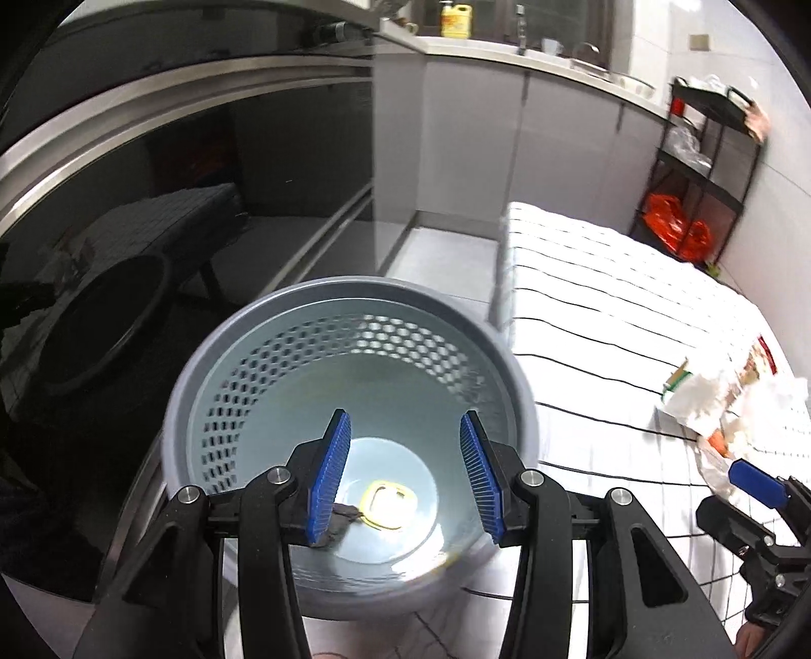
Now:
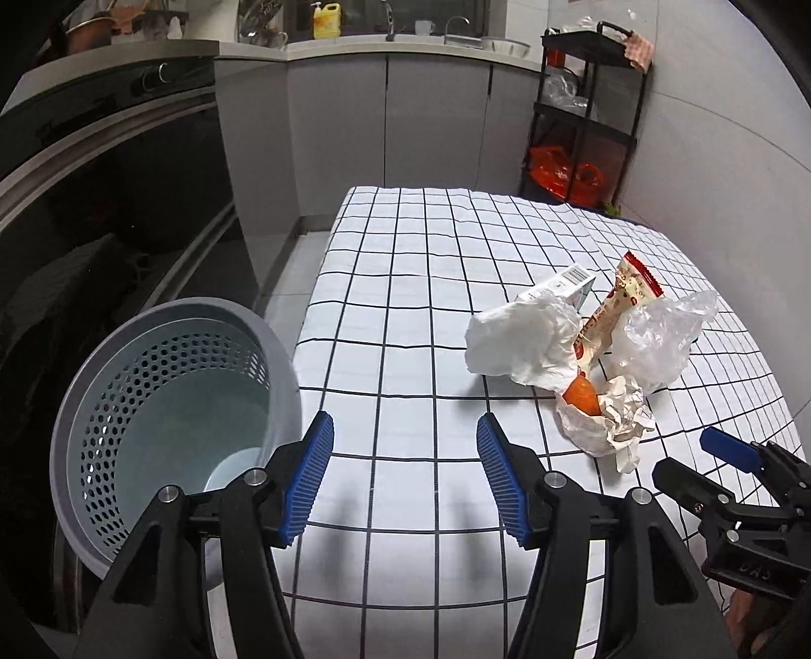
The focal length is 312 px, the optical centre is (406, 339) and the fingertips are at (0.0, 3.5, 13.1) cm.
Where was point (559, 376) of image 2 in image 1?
[706, 425]
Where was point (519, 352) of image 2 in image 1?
[697, 402]
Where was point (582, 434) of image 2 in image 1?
[713, 472]
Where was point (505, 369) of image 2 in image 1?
[682, 413]
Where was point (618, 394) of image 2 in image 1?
[739, 445]
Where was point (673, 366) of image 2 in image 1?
[771, 433]
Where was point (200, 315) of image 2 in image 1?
[402, 300]
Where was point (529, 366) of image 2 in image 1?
[694, 413]
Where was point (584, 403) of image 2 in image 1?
[719, 448]
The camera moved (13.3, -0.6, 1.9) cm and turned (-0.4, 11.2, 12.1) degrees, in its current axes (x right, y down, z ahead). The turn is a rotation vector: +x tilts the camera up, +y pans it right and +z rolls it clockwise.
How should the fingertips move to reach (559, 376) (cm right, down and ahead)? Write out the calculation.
Match in image 1: (706, 425)
Lens distortion: too large to triangulate
Depth ≈ 20.3 cm
Right of the camera ≈ 11.0 cm
Down from the camera ≈ 2.7 cm
Offset = (right, down, depth) − fingertips = (11.0, 2.7, 20.3) − (0.0, 3.5, 13.1) = (11.0, -0.8, 7.2) cm
Between the fingers? no
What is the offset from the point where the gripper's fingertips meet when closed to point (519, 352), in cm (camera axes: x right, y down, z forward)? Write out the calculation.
Match in image 1: (697, 402)
Lens distortion: too large to triangulate
Depth ≈ 18.9 cm
Right of the camera ≈ 7.2 cm
Down from the camera ≈ 0.8 cm
Offset = (right, down, depth) − fingertips = (7.2, 0.8, 18.9) − (0.0, 3.5, 13.1) = (7.2, -2.7, 5.8) cm
Between the fingers? no
